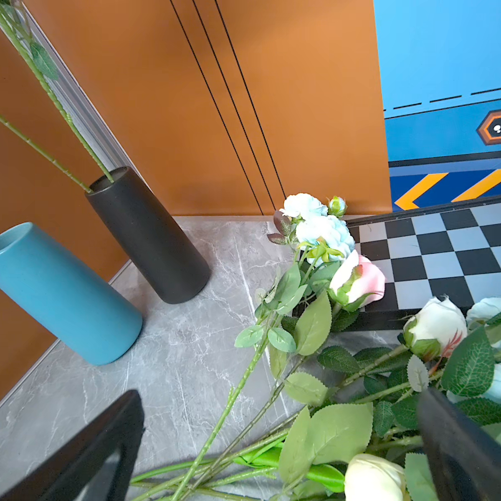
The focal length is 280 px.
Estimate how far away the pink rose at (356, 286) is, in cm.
28.5
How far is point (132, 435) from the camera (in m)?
0.089
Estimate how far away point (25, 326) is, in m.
0.548
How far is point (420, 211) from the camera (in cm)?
39.9
